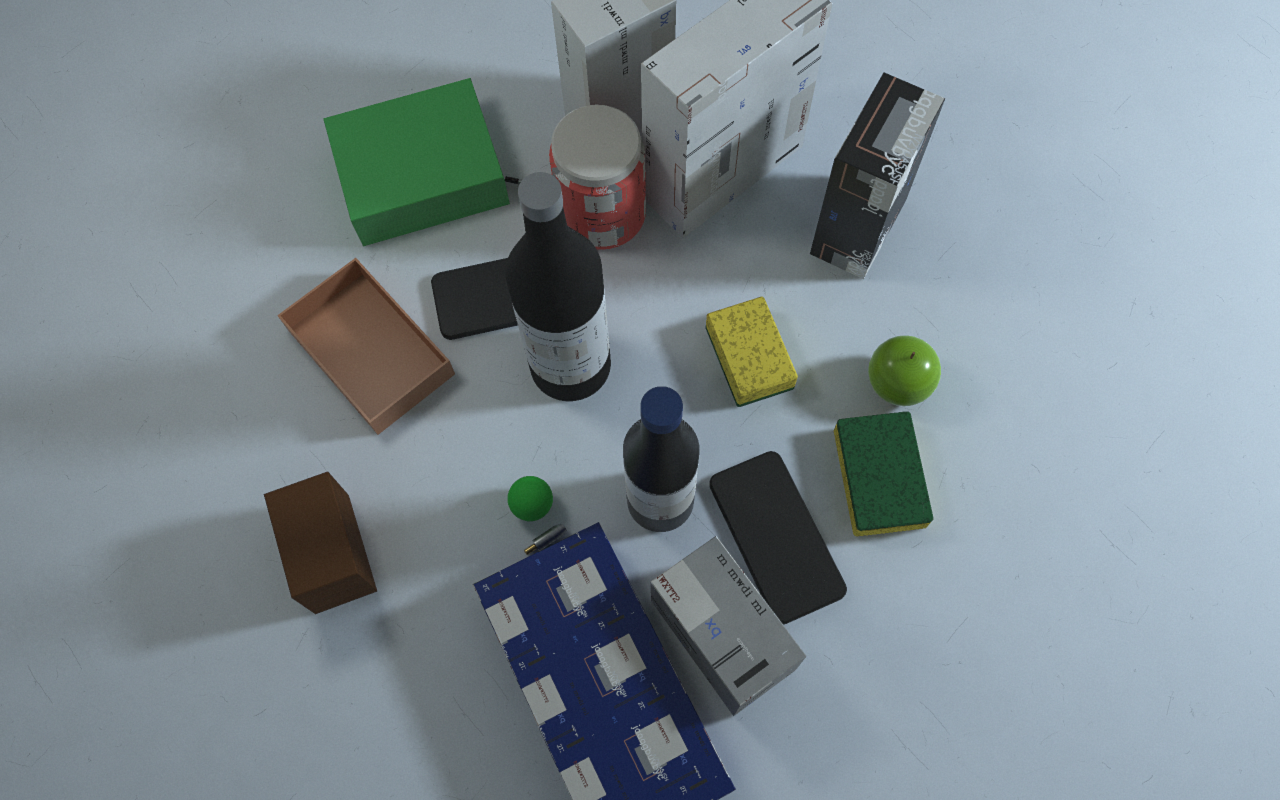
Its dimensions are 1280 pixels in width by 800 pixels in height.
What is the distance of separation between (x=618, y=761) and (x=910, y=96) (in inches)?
23.65

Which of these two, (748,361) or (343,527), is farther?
(748,361)

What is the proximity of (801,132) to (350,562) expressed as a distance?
591mm

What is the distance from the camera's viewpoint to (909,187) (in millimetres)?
1076

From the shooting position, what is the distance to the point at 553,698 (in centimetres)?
90.2

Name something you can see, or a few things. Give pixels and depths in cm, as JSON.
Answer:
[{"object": "box", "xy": [416, 162], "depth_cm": 108.7}]

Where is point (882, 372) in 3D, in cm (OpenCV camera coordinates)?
(21.4, -2.4, 100.2)

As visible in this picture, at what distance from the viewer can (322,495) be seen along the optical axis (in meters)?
0.944

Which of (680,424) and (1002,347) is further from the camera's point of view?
(1002,347)

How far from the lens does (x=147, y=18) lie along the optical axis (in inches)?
47.88

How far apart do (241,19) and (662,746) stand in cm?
87.4

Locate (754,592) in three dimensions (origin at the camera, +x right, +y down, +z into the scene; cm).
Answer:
(9.1, 15.3, 90.3)

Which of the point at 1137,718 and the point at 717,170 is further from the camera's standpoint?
the point at 717,170

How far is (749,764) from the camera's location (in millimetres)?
929

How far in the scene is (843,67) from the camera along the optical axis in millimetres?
1181

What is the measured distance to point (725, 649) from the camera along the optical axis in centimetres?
88.7

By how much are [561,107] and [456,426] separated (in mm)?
360

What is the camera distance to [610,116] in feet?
3.324
